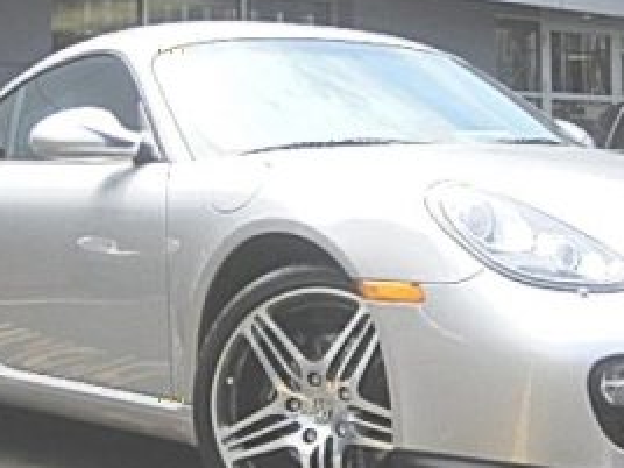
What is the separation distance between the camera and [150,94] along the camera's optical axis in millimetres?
4809

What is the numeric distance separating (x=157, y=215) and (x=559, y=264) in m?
1.33

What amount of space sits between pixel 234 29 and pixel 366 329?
1622mm

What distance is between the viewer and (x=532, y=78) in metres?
20.2

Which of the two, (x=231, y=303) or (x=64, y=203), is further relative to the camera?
(x=64, y=203)

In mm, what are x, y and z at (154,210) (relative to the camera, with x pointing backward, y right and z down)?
(-4501, -452, -69)

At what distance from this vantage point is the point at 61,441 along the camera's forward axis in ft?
18.9

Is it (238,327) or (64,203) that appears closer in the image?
(238,327)

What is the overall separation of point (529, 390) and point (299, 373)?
74cm

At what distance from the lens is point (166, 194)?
4.48 m

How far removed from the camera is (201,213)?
14.2ft

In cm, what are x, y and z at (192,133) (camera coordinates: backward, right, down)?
(-459, -35, -30)

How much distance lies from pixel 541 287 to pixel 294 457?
0.86 meters

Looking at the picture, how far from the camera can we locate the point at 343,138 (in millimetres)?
4534

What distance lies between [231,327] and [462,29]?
15.3m

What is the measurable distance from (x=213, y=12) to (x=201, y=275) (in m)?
13.0

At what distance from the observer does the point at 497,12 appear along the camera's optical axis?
19.6 metres

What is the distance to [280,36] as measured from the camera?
515 centimetres

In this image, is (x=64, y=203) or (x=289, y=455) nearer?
(x=289, y=455)

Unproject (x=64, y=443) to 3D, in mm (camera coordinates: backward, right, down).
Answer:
(-5709, -891, 754)

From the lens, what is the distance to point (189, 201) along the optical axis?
4377 mm
